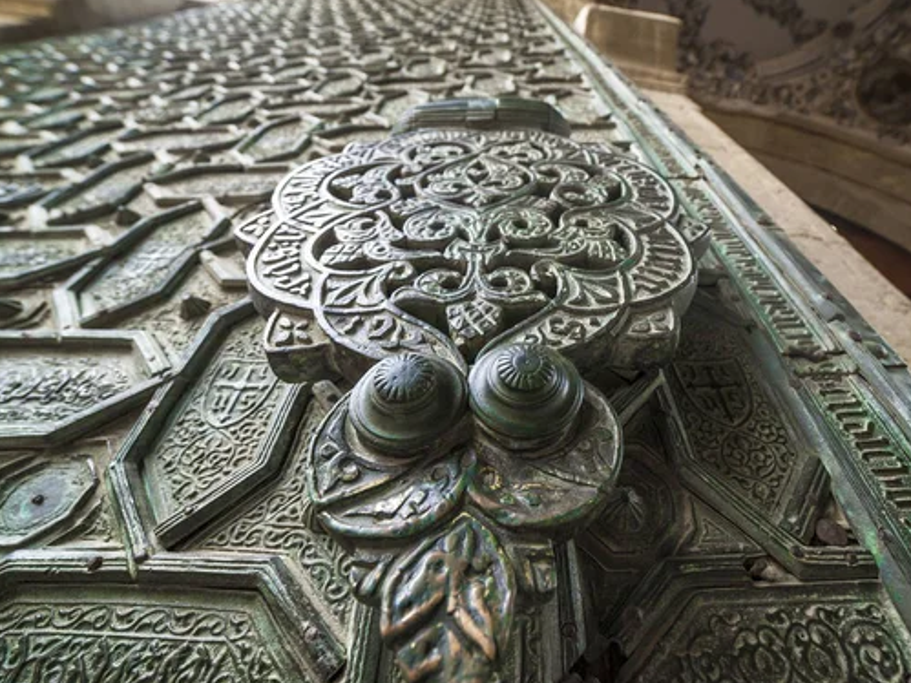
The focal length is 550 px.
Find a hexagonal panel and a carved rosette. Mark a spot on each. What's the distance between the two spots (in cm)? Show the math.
Hexagonal panel: at (207, 435), depth ≈ 41.7 cm
Carved rosette: at (471, 252), depth ≈ 40.5 cm
Offset across the image ≈ 24.3 cm
Depth offset = 41.7 − 40.5 = 1.2 cm
Distance = √(offset across the image² + depth offset²) = √(24.3² + 1.2²) = 24.3 cm
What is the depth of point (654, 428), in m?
0.387
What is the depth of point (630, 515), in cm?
33.6
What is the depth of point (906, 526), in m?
0.324
